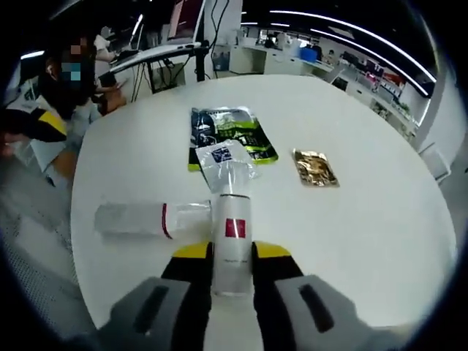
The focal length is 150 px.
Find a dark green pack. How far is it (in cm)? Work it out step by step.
Pixel: (230, 131)
Edge pixels: (190, 139), (266, 137)
Apparent size = √((266 − 190)² + (139 − 137)²) = 76 px
Actual size ≈ 11.6 cm
Distance = focal length × actual size / apparent size = 150 × 11.6 / 76 = 22.9 cm
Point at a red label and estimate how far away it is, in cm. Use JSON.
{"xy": [235, 227], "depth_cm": 11.0}
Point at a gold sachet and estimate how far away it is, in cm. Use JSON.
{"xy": [316, 168], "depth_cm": 19.6}
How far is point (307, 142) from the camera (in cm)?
23.6
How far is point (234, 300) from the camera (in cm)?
9.5
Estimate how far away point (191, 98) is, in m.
0.33
